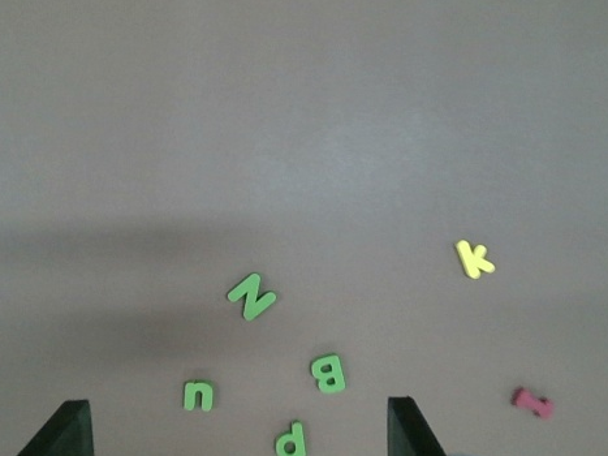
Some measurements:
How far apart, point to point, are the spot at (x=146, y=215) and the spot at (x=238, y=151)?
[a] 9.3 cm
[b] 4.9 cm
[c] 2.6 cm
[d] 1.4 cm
[a] 9.3 cm

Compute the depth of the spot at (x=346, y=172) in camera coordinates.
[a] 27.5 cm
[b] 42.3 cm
[b] 42.3 cm

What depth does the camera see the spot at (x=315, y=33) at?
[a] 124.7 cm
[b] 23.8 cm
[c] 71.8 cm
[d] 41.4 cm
[d] 41.4 cm

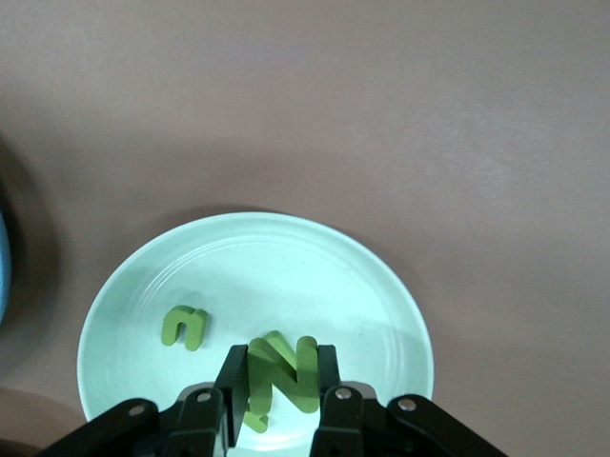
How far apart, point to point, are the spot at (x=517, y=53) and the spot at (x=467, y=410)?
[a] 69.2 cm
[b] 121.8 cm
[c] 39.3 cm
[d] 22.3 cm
[d] 22.3 cm

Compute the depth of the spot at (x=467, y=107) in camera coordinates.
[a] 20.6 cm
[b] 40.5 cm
[a] 20.6 cm

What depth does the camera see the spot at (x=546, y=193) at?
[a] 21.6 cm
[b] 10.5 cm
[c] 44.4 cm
[a] 21.6 cm

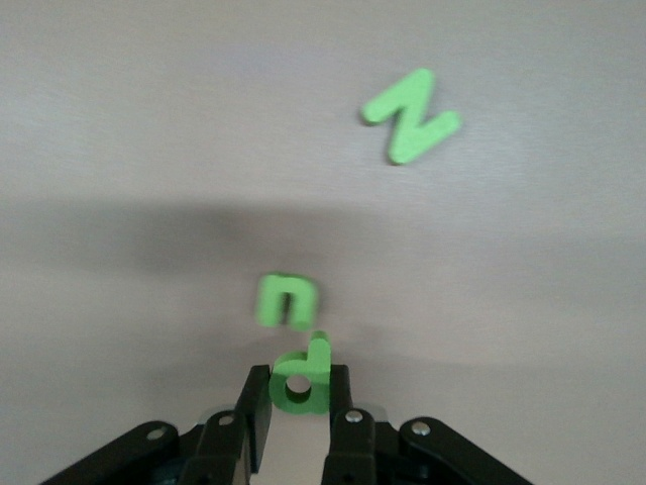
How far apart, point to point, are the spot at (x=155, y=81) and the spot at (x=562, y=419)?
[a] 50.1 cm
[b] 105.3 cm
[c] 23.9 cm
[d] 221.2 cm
[c] 23.9 cm

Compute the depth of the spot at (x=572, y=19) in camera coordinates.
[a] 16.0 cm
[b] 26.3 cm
[a] 16.0 cm

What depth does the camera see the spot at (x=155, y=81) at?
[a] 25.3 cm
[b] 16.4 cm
[b] 16.4 cm

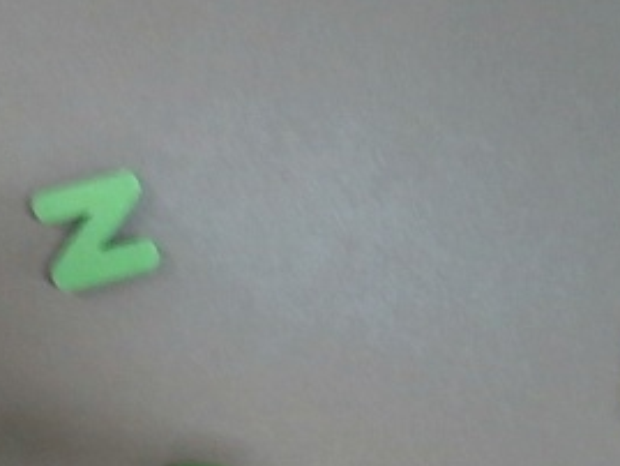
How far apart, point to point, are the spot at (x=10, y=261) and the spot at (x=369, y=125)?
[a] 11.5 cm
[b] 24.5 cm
[a] 11.5 cm

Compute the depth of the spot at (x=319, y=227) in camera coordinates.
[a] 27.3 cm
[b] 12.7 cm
[a] 27.3 cm

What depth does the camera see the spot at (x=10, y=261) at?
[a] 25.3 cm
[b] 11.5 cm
[a] 25.3 cm

